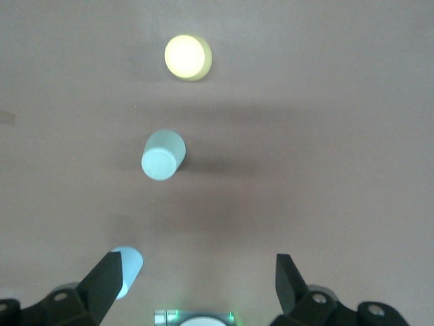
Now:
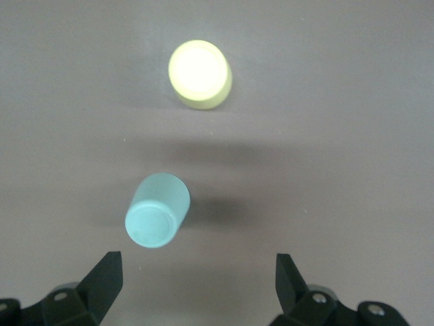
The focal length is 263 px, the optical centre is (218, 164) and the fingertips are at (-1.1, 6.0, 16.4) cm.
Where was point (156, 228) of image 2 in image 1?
[162, 167]
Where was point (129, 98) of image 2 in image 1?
[136, 75]
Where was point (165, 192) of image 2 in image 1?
[168, 142]
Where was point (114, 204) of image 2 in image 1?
[130, 153]
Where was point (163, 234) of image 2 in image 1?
[168, 171]
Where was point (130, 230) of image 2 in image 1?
[145, 168]
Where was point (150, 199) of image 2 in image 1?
[158, 146]
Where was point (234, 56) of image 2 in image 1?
[213, 39]
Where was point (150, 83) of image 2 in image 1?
[151, 63]
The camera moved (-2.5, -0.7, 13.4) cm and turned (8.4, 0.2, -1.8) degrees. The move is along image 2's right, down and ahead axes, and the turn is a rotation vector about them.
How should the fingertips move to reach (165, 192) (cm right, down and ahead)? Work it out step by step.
Match in image 1: (168, 142)
Lens distortion: small
Without the rotation = (168, 142) rotated by (-8.4, -0.2, 1.8) degrees = (167, 179)
Parallax in y = 179 - 192 = -13 px
Pixels from centre = 179 - 164 = 15 px
Depth = (focal length * move down - pixels from centre * move ahead) / parallax = (263 * (-0.7) - 15 * 13.4) / (-13) = (-184.1 - 201) / (-13) = -385.1 / (-13) = 29.6 cm
Right of the camera = (x - centre x) * depth / focal length = (165 - 218) * 29.6 / 263 = -6.0 cm
Down from the camera = (y - centre y) * depth / focal length = (192 - 164) * 29.6 / 263 = 3.2 cm
Offset = (right, down, depth) - fingertips = (-6.0, 3.2, 29.6) - (-1.1, 6.0, 16.4) = (-4.9, -2.8, 13.2) cm
If I closed now, would that point be between the fingertips? no
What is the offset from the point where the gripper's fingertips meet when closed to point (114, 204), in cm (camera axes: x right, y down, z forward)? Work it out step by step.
Match in image 1: (130, 153)
Lens distortion: small, but there's too little parallax to triangulate reliably
Estimated depth ~ 36.3 cm
Right of the camera = (x - centre x) * depth / focal length = (114 - 218) * 36.3 / 263 = -14.4 cm
Down from the camera = (y - centre y) * depth / focal length = (204 - 164) * 36.3 / 263 = 5.5 cm
Offset = (right, down, depth) - fingertips = (-14.4, 5.5, 36.3) - (-1.1, 6.0, 16.4) = (-13.3, -0.5, 19.9) cm
If I closed now, would that point be between the fingertips? no
